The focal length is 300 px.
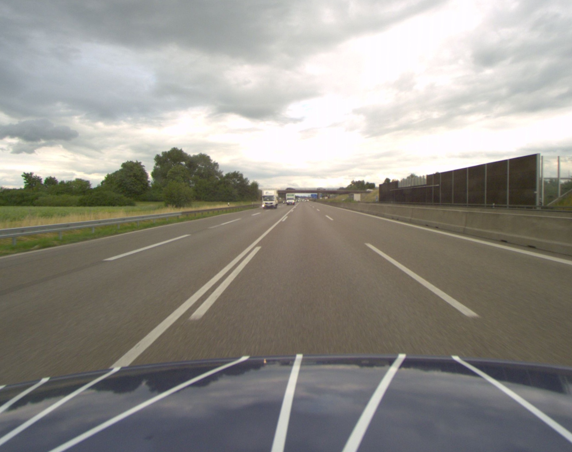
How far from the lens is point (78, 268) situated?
8.32 metres

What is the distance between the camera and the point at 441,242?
1055 cm

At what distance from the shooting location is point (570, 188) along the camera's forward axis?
35743 millimetres

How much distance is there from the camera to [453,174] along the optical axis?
53.6 metres

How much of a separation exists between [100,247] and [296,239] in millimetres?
7480

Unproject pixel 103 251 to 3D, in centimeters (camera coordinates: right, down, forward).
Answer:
(-626, 86, 1092)

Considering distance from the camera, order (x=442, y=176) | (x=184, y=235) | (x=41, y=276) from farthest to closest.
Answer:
1. (x=442, y=176)
2. (x=184, y=235)
3. (x=41, y=276)

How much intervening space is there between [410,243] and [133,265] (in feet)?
28.7

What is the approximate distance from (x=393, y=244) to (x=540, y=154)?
35.8m

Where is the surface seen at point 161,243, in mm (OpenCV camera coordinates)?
(-4971, 682, 12555)

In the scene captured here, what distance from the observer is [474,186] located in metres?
46.9

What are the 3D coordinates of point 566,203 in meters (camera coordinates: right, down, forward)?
(31.56, -2.51, 32.57)

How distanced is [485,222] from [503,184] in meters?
37.6

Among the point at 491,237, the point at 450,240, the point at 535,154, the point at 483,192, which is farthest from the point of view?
the point at 483,192

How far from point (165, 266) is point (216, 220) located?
57.4ft

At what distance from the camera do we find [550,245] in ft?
24.9

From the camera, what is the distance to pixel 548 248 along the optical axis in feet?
25.0

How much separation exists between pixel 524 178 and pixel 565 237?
37134 millimetres

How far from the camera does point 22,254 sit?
1056 cm

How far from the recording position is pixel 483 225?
10.5 metres

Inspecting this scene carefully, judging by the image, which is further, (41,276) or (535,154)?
(535,154)

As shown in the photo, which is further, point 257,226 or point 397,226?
point 257,226

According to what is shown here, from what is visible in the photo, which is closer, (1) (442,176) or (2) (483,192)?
(2) (483,192)
